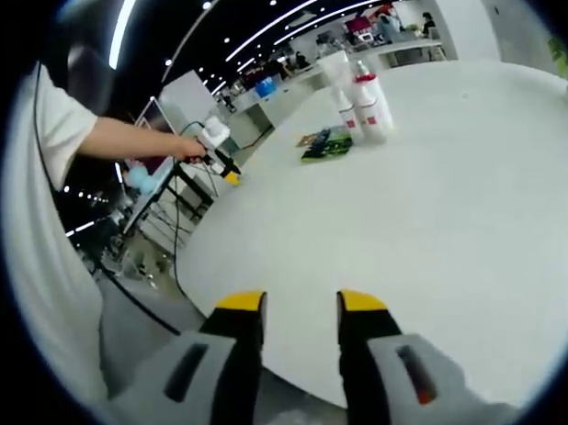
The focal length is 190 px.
The depth of the point at (x=278, y=115) is 278 cm.
Between the point at (x=171, y=78) and the point at (x=365, y=297), the distance is 538 cm.
From the lens, the point at (x=225, y=112) is about 353 cm away.
Comparing how far the point at (x=267, y=217) and the point at (x=233, y=213) are from the camera, the farther is the point at (x=233, y=213).
The depth at the point at (x=365, y=297) is 8 cm.
